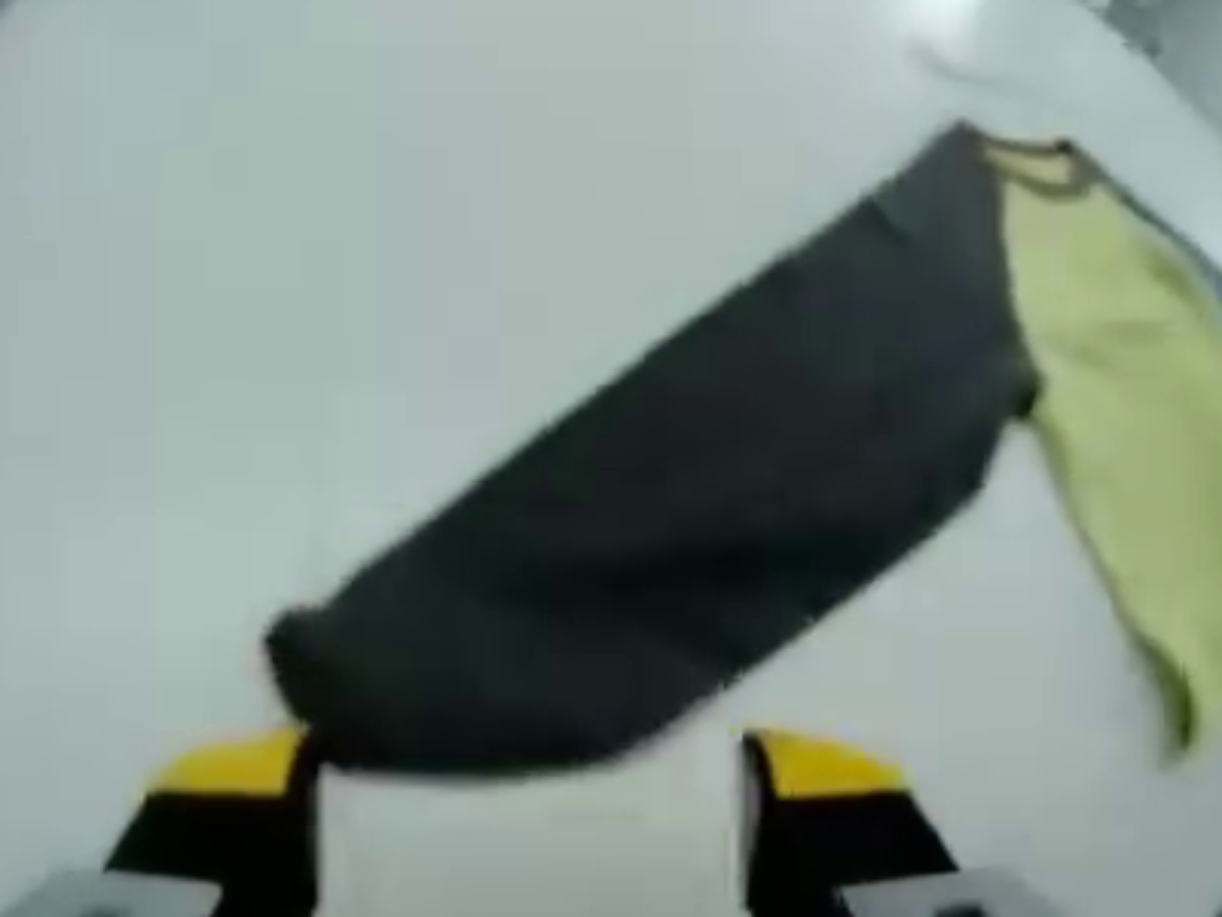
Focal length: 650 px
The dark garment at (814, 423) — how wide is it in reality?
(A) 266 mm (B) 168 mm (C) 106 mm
C
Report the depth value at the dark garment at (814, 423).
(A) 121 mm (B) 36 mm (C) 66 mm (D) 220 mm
D
